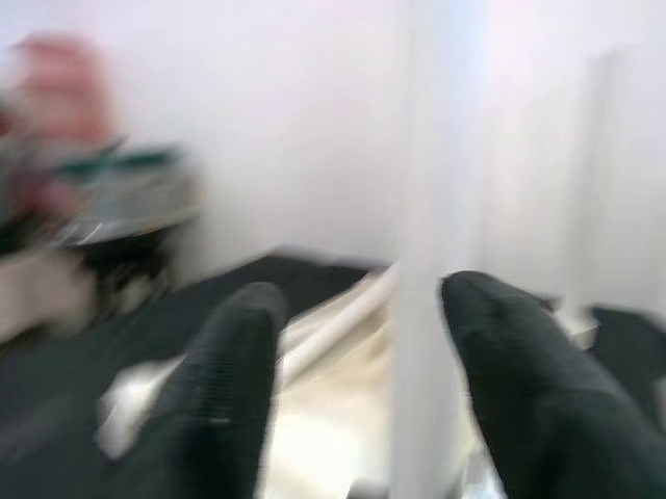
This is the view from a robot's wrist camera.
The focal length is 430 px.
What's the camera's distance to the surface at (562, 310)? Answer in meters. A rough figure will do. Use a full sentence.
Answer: The depth of the surface at (562, 310) is 0.65m.
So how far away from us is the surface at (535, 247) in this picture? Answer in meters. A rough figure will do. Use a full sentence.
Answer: The surface at (535, 247) is at a depth of 0.84m.
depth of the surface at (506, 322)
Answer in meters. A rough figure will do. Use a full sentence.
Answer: The distance between the lens and the surface at (506, 322) is 0.07m.
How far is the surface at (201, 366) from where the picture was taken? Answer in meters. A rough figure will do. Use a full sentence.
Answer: Relative to the camera, the surface at (201, 366) sits at a depth of 0.07m.
